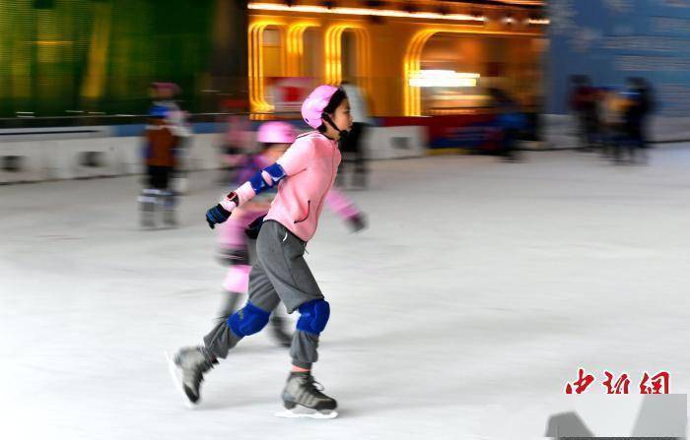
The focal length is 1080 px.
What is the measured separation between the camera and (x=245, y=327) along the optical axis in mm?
5234

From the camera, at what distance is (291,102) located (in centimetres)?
2361

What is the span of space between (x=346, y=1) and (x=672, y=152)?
965cm

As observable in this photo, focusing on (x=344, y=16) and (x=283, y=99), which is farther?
(x=344, y=16)

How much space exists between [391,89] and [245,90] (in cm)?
408

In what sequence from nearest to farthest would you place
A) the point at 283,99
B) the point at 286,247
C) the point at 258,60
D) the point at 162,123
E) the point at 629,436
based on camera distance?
1. the point at 629,436
2. the point at 286,247
3. the point at 162,123
4. the point at 283,99
5. the point at 258,60

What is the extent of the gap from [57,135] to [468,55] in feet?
49.6

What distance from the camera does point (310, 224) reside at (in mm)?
5152

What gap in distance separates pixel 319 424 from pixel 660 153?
22212 millimetres

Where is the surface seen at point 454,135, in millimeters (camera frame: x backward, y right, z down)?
(-25609, 2600, -2005)

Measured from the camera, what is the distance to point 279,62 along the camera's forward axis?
28.1 meters

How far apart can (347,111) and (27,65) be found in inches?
698

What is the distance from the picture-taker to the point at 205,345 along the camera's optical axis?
5309mm

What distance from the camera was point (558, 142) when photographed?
27.3m

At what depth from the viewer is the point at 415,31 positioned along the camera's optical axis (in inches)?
1233

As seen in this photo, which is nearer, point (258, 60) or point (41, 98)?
point (41, 98)

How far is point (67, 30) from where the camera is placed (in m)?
22.6

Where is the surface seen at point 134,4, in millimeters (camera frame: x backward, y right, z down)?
(-23547, -4577, -4695)

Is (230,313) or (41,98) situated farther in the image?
(41,98)

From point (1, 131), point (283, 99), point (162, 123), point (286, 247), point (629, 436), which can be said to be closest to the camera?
point (629, 436)

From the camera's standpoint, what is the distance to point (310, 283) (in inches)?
199

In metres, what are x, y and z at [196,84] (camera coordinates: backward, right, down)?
(-24.12, -3.31, -3.03)

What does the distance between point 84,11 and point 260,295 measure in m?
18.9
